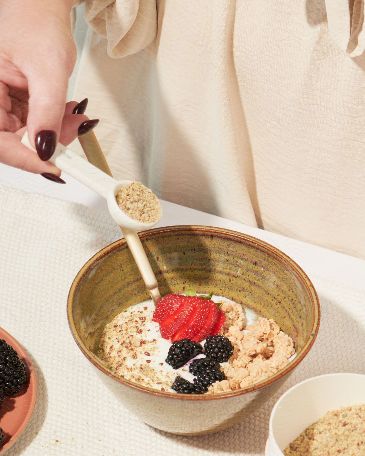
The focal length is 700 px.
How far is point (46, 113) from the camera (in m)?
0.435
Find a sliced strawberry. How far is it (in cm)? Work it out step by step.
Location: (194, 320)
Endpoints: (174, 341), (209, 299)
Apparent size = √((209 − 174)² + (341 − 299)²) = 55 px
Actual size ≈ 3.7 cm
Distance from the camera = focal length × actual size / apparent size = 700 × 3.7 / 55 = 47.1 cm
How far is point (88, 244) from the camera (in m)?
0.569
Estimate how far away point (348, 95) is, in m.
0.519
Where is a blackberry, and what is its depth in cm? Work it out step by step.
Location: (182, 352)
Endpoints: (166, 362), (199, 343)
Apparent size = √((199 − 166)² + (362 − 343)²) = 38 px
Actual size ≈ 2.4 cm
Distance from the camera = focal length × actual size / apparent size = 700 × 2.4 / 38 = 44.2 cm
